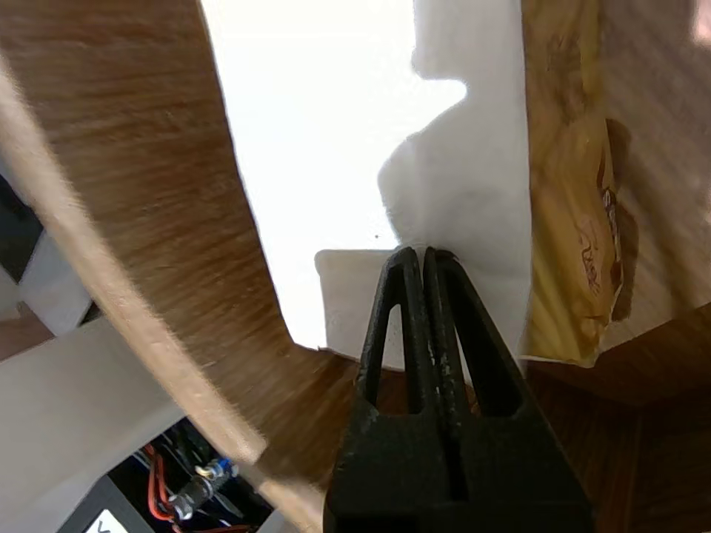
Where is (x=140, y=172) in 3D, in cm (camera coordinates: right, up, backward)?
(-7.2, 3.1, -16.1)

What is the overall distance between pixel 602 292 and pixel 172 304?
129 millimetres

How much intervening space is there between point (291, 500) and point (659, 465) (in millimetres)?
119

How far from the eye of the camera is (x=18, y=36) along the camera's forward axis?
139 mm

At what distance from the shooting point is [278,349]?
0.536ft

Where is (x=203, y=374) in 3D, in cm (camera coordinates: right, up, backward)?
(-4.6, -3.3, -14.6)

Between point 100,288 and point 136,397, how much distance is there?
0.160 ft

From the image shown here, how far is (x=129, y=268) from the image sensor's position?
0.488 ft

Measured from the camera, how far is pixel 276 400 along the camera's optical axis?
0.15 meters

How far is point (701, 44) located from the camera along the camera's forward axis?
13.0cm

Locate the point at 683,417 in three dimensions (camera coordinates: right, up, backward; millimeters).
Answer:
(115, -53, -161)

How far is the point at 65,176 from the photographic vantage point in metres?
0.14

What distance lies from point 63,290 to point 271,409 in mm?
220

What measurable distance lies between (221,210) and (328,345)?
65 millimetres

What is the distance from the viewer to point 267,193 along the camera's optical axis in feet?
0.46

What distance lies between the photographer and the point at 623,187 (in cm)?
15.4

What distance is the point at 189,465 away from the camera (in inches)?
11.47

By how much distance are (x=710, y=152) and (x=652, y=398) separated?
0.10m
